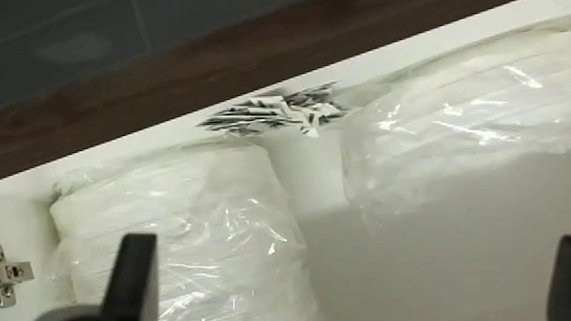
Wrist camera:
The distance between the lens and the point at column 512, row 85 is 61.7 centimetres.
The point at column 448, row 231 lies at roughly 72.9 centimetres from the camera.
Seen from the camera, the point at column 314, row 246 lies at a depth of 74.4 centimetres.
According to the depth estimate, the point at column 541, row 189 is 72.0 centimetres from the camera.
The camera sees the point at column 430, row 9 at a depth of 53.5 centimetres.
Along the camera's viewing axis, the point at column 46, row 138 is 57.5 centimetres out.
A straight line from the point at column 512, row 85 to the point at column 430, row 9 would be 12.4 centimetres long.
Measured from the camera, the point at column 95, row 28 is 91.3 centimetres away.
